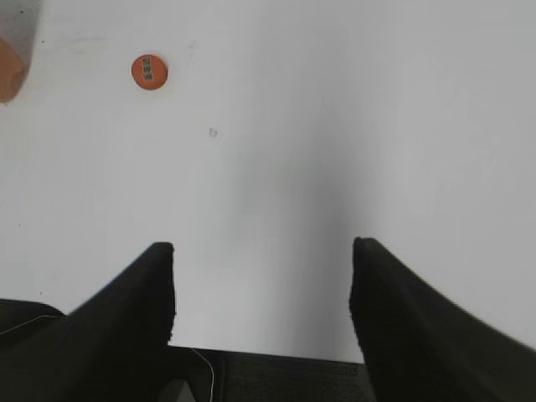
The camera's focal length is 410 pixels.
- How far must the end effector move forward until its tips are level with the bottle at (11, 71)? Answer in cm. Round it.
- 25 cm
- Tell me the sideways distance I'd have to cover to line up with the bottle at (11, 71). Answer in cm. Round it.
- 20 cm to the left
